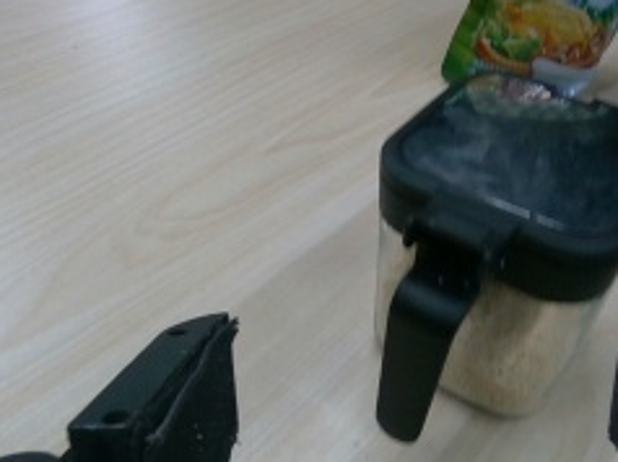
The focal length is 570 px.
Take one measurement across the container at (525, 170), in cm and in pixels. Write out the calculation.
Actual size ≈ 12.2 cm
Edge pixels: (385, 429), (560, 95)
Apparent size = √((560 − 385)² + (429 − 95)²) = 377 px
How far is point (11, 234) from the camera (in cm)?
25.5
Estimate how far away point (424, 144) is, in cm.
16.7
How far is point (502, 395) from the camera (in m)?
0.193
